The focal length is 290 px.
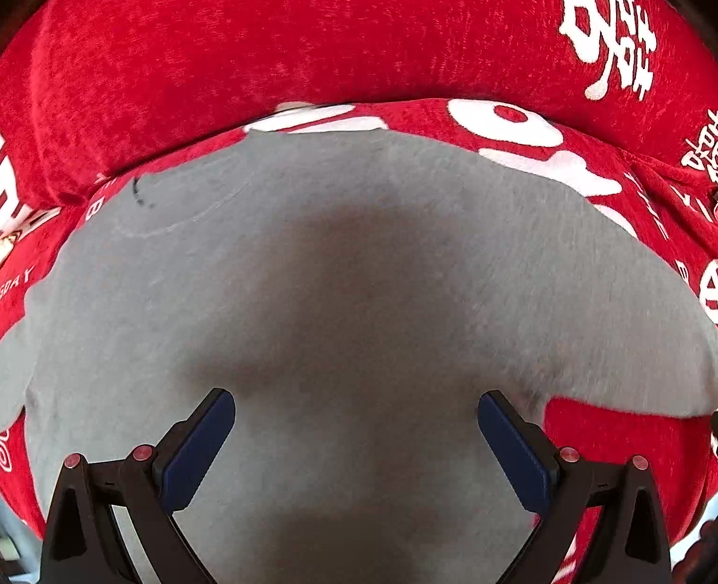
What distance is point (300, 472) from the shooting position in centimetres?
10.4

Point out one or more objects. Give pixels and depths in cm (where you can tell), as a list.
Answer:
- gray shirt (352, 278): 14.2 cm
- red sofa cover (257, 55)

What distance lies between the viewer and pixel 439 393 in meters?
0.114

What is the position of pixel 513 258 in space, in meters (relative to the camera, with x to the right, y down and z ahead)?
(0.083, -0.019, 0.140)

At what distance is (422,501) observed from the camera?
3.73 inches

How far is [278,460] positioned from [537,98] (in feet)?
1.122

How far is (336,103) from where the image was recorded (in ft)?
0.729

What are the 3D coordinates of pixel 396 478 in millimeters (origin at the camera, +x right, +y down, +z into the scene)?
(15, 75, 100)

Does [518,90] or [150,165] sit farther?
[150,165]

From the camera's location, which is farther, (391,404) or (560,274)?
(560,274)

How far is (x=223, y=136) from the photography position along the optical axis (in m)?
0.228

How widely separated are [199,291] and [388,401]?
11.6cm

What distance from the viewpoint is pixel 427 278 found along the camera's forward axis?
5.46 inches

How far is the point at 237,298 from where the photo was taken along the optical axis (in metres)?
0.142

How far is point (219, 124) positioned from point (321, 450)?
272mm

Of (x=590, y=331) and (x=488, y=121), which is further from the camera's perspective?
(x=488, y=121)

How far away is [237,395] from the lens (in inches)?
4.73

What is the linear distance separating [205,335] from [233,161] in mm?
142
